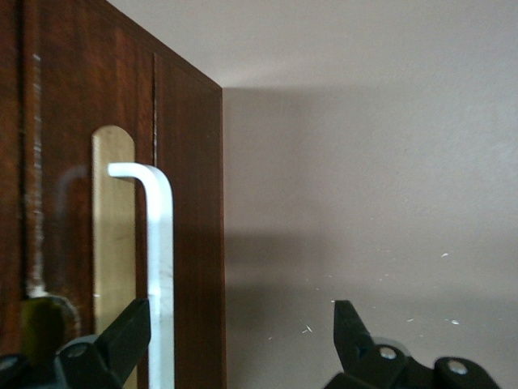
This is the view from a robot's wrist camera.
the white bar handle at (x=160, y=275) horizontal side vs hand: Left
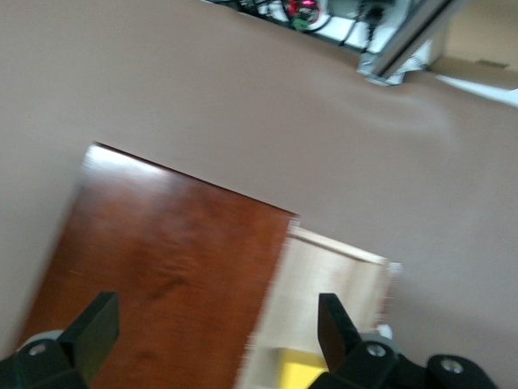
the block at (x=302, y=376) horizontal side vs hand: Right
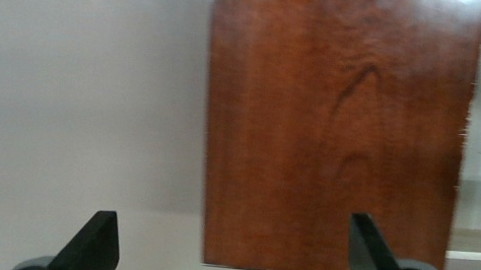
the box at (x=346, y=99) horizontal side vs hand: Right
